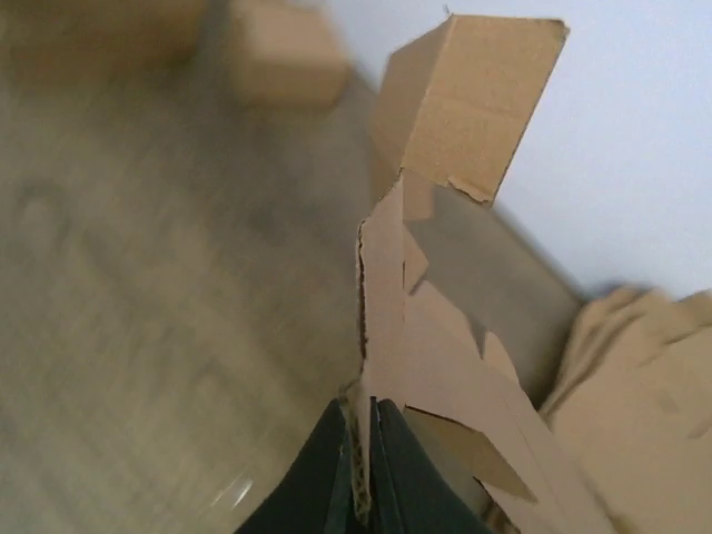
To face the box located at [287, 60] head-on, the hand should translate 0.077 m to the left and 0.076 m up.
